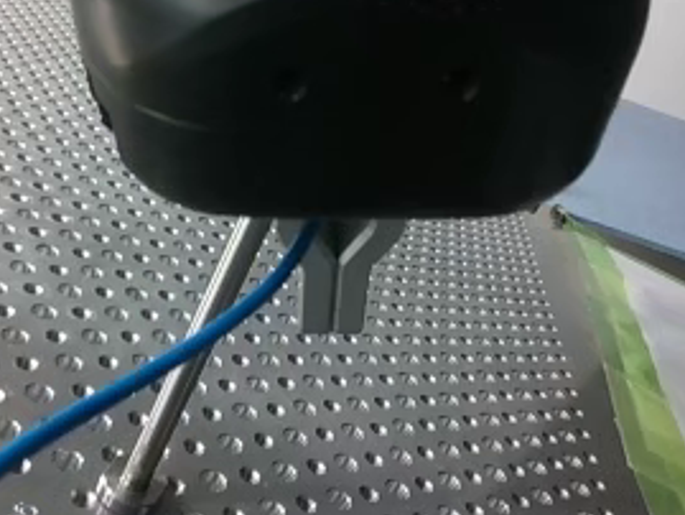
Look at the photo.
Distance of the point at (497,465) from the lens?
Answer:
Approx. 319mm
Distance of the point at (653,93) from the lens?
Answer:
Approx. 1361mm
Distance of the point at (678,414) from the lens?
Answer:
Approx. 467mm
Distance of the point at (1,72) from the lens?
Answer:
Approx. 456mm
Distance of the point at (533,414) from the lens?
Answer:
Approx. 375mm
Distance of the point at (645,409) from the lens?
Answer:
Approx. 442mm
